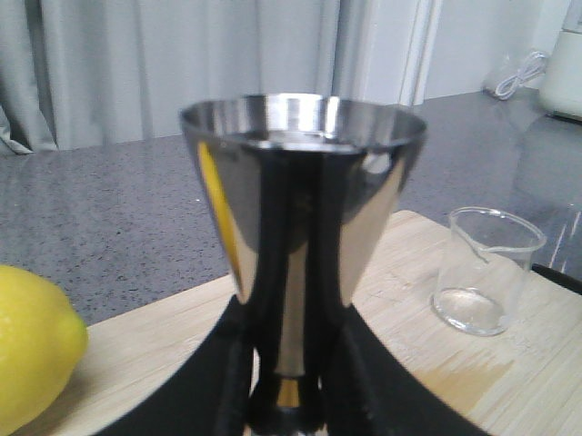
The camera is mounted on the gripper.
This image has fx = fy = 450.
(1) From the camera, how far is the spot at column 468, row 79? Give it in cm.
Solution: 106.0 cm
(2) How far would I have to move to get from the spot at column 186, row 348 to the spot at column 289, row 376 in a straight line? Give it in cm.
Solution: 15.1 cm
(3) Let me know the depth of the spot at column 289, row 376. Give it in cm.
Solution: 9.6 cm
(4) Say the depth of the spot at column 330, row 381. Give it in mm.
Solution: 87 mm
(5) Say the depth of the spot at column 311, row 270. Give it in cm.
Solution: 7.9 cm
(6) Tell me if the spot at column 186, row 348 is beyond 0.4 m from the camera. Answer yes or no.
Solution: No
